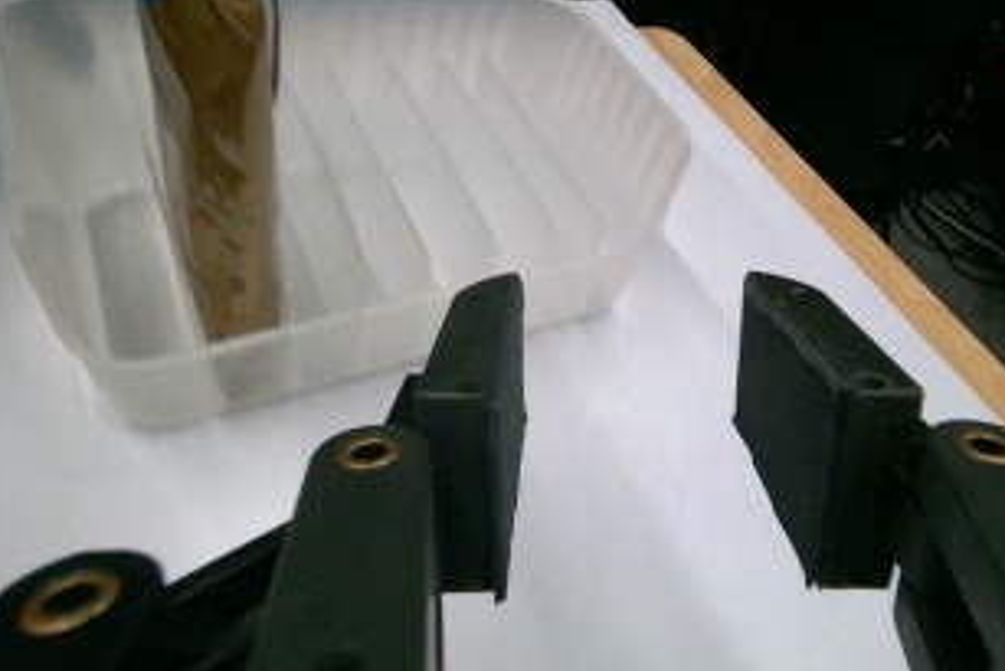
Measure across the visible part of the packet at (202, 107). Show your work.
Actual size ≈ 3.1 cm
Edge pixels: (159, 116), (274, 94)
Size in pixels = sqrt((274 - 159)^2 + (116 - 94)^2) = 117 px
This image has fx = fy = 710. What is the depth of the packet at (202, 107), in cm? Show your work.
Distance = focal length * actual size / size in pixels = 710 * 3.1 / 117 = 18.8 cm
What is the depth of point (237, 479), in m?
0.24
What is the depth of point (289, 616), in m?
0.05
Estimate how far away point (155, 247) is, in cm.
30.1
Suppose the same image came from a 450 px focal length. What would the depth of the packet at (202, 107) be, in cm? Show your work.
Distance = focal length * actual size / size in pixels = 450 * 3.1 / 117 = 11.9 cm
